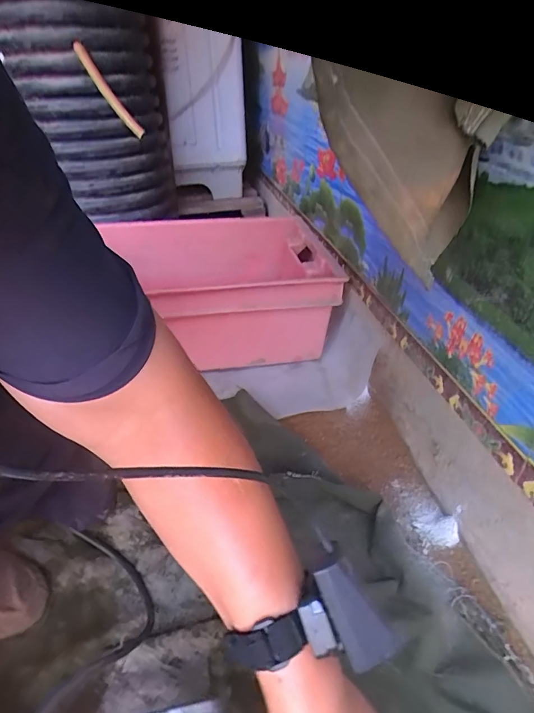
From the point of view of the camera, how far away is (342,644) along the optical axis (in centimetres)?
25.9

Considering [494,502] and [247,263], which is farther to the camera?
[247,263]

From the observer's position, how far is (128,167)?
1.055 metres

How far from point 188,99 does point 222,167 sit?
22.7cm

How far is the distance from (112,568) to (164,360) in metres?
0.401

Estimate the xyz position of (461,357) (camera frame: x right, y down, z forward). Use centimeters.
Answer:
(22.6, 0.2, 49.6)

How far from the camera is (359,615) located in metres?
0.261

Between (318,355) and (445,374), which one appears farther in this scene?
(318,355)

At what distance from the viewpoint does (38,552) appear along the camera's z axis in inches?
21.98

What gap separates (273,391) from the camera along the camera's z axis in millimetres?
825

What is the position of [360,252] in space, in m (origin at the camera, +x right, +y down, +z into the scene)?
(0.168, -0.187, 0.769)

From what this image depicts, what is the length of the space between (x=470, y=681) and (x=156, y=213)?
1.150 m

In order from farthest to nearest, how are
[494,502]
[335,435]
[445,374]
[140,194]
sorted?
[140,194], [335,435], [445,374], [494,502]

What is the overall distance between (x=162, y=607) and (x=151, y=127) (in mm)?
1101

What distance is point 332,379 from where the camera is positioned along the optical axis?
2.782 ft

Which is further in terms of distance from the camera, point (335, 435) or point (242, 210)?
point (242, 210)

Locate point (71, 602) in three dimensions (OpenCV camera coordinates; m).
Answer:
(-0.236, 0.296, 0.514)

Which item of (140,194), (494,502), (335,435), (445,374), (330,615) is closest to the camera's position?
(330,615)

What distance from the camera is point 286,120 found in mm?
1295

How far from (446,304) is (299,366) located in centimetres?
42.9

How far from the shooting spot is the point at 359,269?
0.764m

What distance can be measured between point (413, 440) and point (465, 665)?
0.276 meters

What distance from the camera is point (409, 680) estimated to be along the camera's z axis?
0.426 metres
